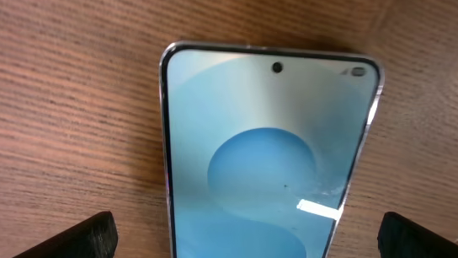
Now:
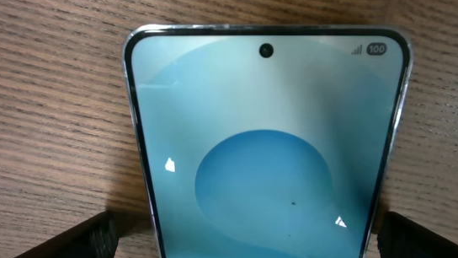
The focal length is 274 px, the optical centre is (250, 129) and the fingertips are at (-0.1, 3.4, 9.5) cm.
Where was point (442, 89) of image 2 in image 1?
[401, 102]
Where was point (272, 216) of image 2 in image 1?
[266, 195]
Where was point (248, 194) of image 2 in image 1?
[249, 178]
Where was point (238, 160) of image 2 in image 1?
[244, 151]
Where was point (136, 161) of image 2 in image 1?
[155, 149]
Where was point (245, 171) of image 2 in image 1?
[249, 160]
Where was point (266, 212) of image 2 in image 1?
[262, 193]
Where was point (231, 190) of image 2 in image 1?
[236, 174]
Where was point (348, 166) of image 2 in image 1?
[328, 158]
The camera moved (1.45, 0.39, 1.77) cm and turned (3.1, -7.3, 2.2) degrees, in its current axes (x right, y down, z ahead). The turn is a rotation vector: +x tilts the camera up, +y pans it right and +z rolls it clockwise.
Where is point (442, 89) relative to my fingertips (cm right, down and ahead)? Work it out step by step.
Same point in image 1: (401, 102)
Lens distortion: small
Corrected for the turn = (401, 102) rotated by (-3.1, 7.3, -2.2) degrees = (448, 108)
Disparity in y = 108 - 89 = 19 px
Pixels from centre = 108 - 129 = -21 px
Depth = (focal length · move down - pixels from centre · move ahead) / disparity = (274 · 0.39 - (-21) · 1.77) / 19 = (106.86 - (-37.17)) / 19 = 144.03 / 19 = 7.6 cm
Right of the camera = (x - centre x) · depth / focal length = (442 - 250) · 7.6 / 274 = 5.3 cm
Down from the camera = (y - centre y) · depth / focal length = (89 - 129) · 7.6 / 274 = -1.1 cm
Offset = (right, down, depth) - fingertips = (5.3, -1.1, 7.6) - (-0.1, 3.4, 9.5) = (5.4, -4.5, -1.9) cm
Between the fingers? no
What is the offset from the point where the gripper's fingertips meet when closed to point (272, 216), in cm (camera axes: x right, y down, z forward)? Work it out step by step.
Same point in image 1: (266, 195)
Lens distortion: small
Corrected for the turn = (266, 195) rotated by (-3.1, 7.3, -2.2) degrees = (305, 211)
Disparity in x = 305 - 272 = 33 px
Pixels from centre = 305 - 250 = 55 px
Depth = (focal length · move right - pixels from centre · move ahead) / disparity = (274 · 1.45 - 55 · 1.77) / 33 = (397.3 - 97.35) / 33 = 299.95 / 33 = 9.1 cm
Right of the camera = (x - centre x) · depth / focal length = (272 - 250) · 9.1 / 274 = 0.7 cm
Down from the camera = (y - centre y) · depth / focal length = (216 - 129) · 9.1 / 274 = 2.9 cm
Offset = (right, down, depth) - fingertips = (0.7, 2.9, 9.1) - (-0.1, 3.4, 9.5) = (0.8, -0.5, -0.4) cm
Between the fingers? yes
